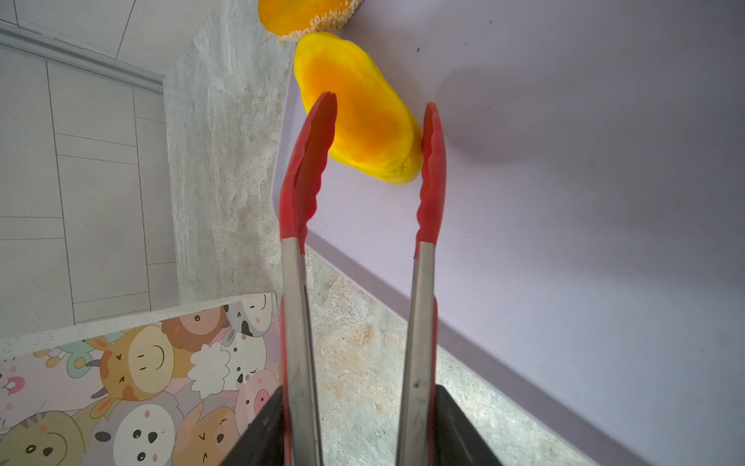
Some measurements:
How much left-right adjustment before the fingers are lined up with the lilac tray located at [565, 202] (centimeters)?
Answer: Approximately 10.6 cm right.
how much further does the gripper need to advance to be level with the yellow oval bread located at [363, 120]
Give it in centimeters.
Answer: Approx. 11.4 cm.
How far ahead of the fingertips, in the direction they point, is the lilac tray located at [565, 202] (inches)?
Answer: 2.6 in or so.
